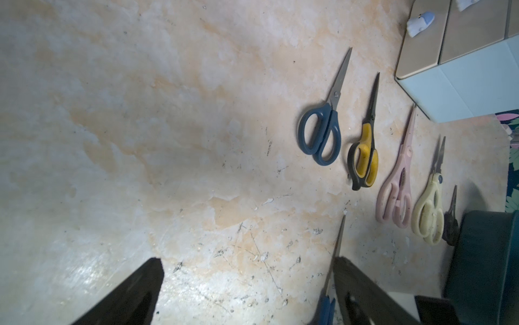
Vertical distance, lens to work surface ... 17.4 cm
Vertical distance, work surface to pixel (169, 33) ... 0.0 cm
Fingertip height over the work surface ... 8.5 cm
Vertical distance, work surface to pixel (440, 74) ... 5.3 cm
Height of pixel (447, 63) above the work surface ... 6.4 cm
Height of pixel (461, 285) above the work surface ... 2.0 cm
